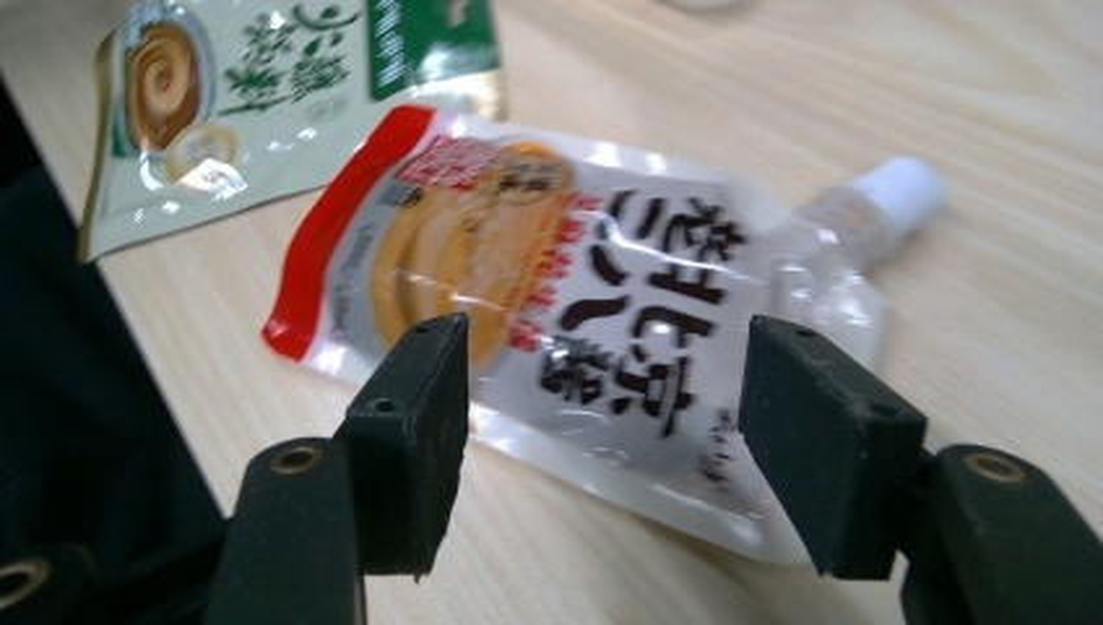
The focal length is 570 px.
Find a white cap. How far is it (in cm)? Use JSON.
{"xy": [901, 186], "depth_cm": 13.1}
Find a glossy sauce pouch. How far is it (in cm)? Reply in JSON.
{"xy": [599, 243], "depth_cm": 13.9}
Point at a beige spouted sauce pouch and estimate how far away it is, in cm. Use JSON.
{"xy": [253, 84], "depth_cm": 22.0}
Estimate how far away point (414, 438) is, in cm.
6.8
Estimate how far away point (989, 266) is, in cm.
13.2
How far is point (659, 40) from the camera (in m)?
0.186
